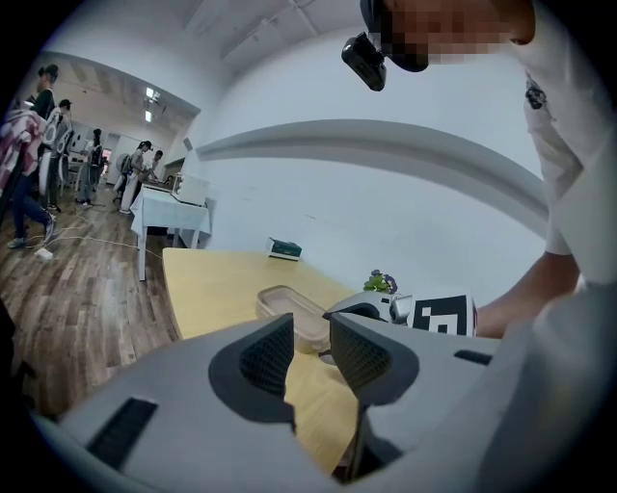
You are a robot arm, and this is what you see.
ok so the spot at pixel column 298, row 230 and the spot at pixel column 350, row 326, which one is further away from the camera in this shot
the spot at pixel column 298, row 230
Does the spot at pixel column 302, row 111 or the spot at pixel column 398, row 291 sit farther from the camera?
the spot at pixel column 302, row 111
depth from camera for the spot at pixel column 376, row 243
~62.5 cm
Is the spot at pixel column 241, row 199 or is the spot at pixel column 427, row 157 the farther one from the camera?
the spot at pixel column 241, row 199
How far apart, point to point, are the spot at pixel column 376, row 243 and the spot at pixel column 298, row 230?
~42.2 cm
